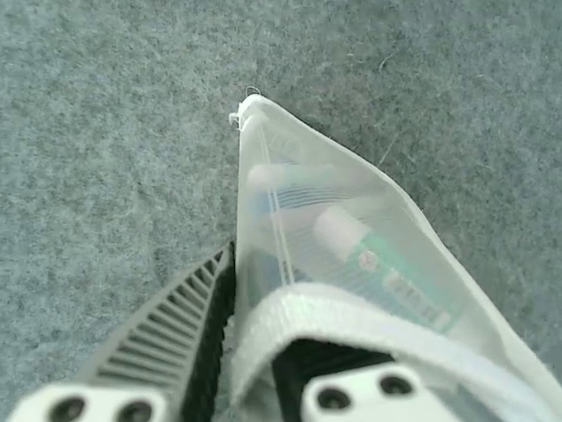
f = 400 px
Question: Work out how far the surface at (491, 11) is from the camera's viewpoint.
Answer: 0.308 meters.

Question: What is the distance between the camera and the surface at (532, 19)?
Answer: 0.319 meters.

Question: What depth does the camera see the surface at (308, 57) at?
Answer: 0.274 meters.

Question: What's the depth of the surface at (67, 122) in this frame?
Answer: 0.241 meters.

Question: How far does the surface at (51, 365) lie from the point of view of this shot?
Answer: 0.254 meters.

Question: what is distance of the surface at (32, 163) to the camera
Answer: 0.238 meters.

